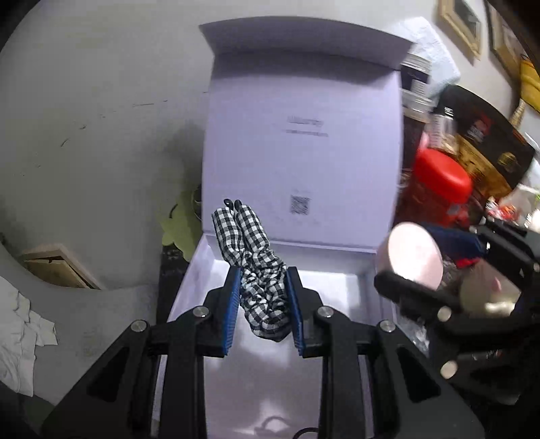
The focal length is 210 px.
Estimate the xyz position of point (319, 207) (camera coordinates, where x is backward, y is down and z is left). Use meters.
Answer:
(-0.217, -0.009, -0.060)

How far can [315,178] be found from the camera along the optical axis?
0.210 meters

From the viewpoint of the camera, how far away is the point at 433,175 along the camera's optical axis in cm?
19.7

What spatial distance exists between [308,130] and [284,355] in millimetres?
242

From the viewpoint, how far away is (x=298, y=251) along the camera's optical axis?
0.780 ft

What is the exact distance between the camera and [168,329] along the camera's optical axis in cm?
6.7

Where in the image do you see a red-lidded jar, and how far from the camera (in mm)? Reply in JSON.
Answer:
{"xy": [439, 182], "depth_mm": 191}

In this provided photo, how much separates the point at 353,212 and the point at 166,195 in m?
0.340

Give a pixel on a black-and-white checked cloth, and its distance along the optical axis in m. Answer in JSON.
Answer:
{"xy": [260, 270], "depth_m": 0.118}

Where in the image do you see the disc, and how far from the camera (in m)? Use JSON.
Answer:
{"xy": [413, 258], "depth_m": 0.096}

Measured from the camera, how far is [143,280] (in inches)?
22.37

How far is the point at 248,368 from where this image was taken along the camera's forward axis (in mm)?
179

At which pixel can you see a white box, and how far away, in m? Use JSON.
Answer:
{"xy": [203, 270], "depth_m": 0.243}

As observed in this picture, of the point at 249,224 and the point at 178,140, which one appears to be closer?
the point at 249,224

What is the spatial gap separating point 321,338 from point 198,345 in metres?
0.046

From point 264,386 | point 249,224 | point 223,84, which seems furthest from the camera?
point 223,84

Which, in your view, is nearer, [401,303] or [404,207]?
[401,303]

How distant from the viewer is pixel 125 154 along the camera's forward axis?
306mm

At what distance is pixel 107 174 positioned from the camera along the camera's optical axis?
31.9cm

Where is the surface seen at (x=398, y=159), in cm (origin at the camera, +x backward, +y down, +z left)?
(-18.8, -6.3, -15.0)

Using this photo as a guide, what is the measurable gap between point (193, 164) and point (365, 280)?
33.4 cm
